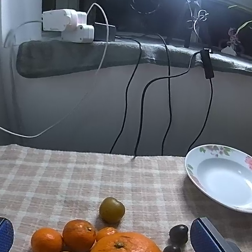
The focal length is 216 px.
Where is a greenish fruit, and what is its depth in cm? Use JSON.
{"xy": [111, 210], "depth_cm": 26.2}
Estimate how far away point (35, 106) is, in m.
0.513
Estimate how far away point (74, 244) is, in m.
0.221
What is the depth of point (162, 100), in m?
0.485
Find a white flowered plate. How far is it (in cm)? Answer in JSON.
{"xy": [232, 182], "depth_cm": 33.0}
